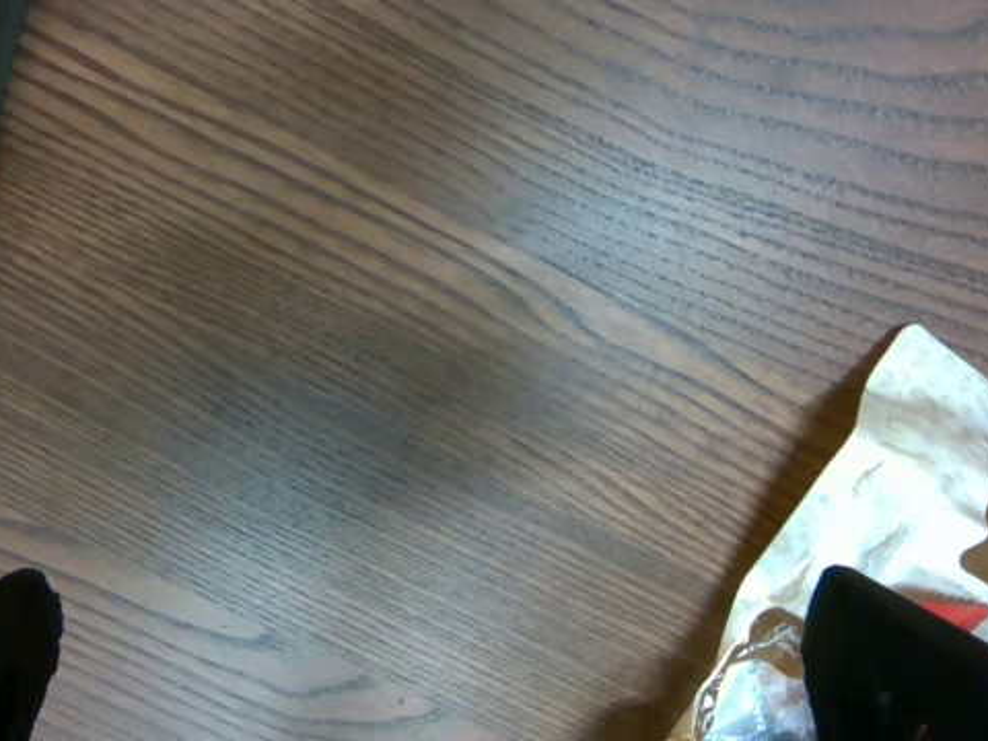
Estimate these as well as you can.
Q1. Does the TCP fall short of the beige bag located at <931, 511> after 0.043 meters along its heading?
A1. yes

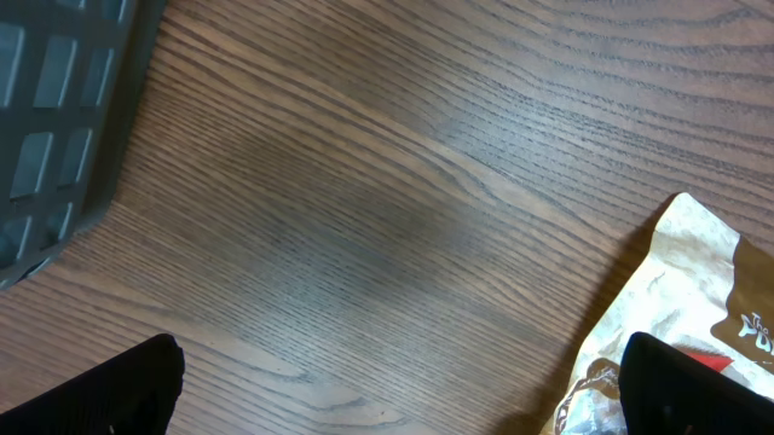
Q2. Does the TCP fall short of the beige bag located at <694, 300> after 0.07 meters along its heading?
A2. yes

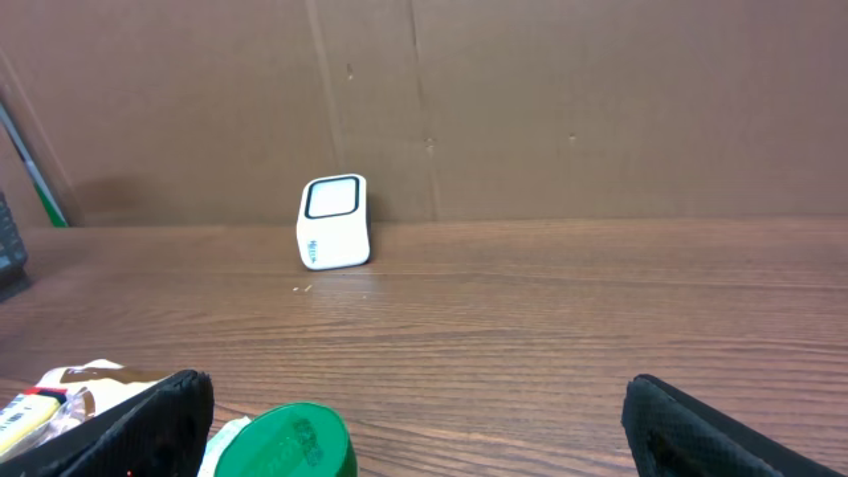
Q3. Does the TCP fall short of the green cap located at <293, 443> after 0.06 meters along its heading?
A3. yes

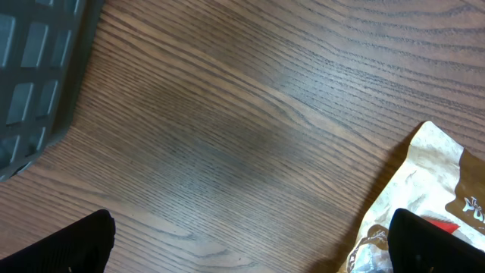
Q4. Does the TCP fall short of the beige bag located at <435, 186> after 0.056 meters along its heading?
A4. yes

